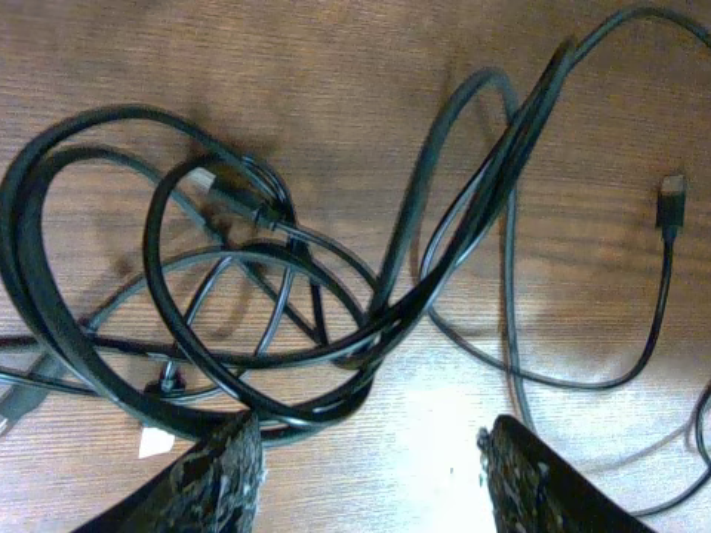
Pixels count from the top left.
Operator: Could you estimate how far the surface at (633, 231) is from the camera?
Robot: 8.3 in
Operator: I need the depth offset of the surface at (652, 379) relative to the surface at (685, 102), please.
Robot: 2.0 in
Operator: What distance separates the surface at (425, 418) from the camera?
Robot: 8.6 in
Operator: Hey, which is nearer the camera, the surface at (491, 105) or the surface at (529, 353)?
Robot: the surface at (491, 105)
Operator: How far does the surface at (264, 316) lie from the point of view of this shot?
Robot: 7.3 in
Operator: Give the 3D distance separating the surface at (529, 353) and the surface at (633, 231).
Robot: 2.9 in
Operator: Checking: how far is the surface at (264, 316) from the surface at (685, 102)?
Robot: 7.8 in
